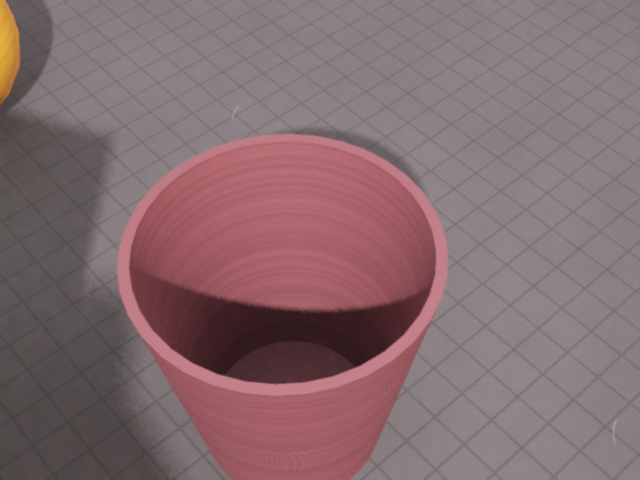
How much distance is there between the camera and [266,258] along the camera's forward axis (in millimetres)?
287

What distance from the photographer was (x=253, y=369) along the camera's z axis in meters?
0.309

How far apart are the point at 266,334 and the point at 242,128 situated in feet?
0.372

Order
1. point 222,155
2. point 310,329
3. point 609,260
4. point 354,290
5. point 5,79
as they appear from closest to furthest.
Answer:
1. point 222,155
2. point 354,290
3. point 310,329
4. point 609,260
5. point 5,79

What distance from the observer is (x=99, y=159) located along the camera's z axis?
37.7cm

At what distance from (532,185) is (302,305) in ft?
0.399

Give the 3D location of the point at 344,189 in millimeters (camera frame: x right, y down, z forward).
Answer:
(7, -15, 264)

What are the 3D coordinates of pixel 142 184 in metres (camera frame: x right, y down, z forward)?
(-0.073, -0.023, 0.368)

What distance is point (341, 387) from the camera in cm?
20.8

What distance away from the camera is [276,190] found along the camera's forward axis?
0.269m

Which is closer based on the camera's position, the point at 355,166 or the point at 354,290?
the point at 355,166

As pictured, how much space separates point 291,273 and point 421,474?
0.077 meters

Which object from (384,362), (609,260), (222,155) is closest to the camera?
(384,362)

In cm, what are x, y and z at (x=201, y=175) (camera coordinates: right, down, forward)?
(-3.4, -1.8, 25.5)

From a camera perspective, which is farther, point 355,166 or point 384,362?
point 355,166

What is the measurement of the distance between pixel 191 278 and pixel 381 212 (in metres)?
0.061

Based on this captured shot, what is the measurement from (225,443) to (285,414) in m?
0.039

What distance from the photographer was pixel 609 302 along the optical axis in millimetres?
331

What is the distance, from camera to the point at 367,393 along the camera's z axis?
221 mm

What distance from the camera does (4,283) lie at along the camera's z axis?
0.337 meters

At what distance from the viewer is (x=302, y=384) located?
0.679ft

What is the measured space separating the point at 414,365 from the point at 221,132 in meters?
0.139

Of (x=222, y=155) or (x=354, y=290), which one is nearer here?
(x=222, y=155)
